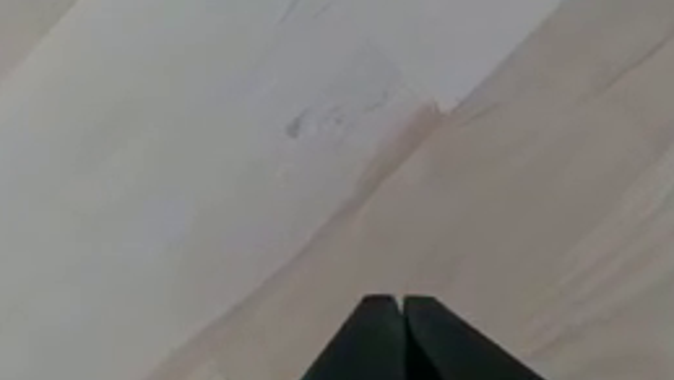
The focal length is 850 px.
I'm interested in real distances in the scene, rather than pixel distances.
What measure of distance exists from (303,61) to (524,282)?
83 millimetres

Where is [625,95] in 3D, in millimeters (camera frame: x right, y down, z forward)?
(76, -25, 224)

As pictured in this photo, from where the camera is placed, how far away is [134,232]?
0.751 ft

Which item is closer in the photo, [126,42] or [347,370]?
[347,370]

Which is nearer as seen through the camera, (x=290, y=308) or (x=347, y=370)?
(x=347, y=370)

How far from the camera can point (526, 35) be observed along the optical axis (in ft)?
0.736

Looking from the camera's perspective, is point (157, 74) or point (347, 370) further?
point (157, 74)

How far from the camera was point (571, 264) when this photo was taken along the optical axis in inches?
8.85

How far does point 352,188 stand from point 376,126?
18 mm

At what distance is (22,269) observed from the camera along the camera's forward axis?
23.0 centimetres

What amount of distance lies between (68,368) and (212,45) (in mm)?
97

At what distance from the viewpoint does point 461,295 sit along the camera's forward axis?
8.89 inches

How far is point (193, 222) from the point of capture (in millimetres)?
228

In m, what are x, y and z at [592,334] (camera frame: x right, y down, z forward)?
(0.067, 0.038, 0.225)

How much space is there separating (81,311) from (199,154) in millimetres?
54

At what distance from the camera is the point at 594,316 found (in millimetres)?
225

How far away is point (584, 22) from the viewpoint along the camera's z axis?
0.224 meters

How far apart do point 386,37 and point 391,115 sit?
0.069ft

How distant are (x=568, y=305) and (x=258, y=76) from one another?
10.3 centimetres

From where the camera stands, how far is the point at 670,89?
0.223 m

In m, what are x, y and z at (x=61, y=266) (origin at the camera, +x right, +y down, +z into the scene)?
(-0.076, 0.021, 0.230)
